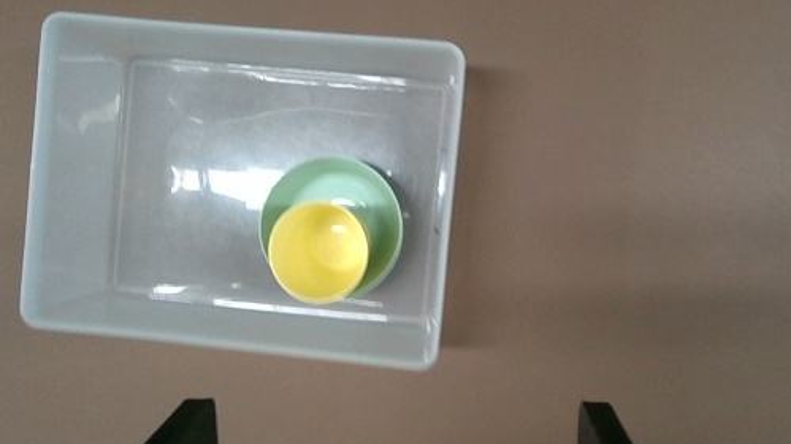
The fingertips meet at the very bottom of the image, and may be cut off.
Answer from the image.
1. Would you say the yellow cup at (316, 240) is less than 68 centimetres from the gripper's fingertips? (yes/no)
yes
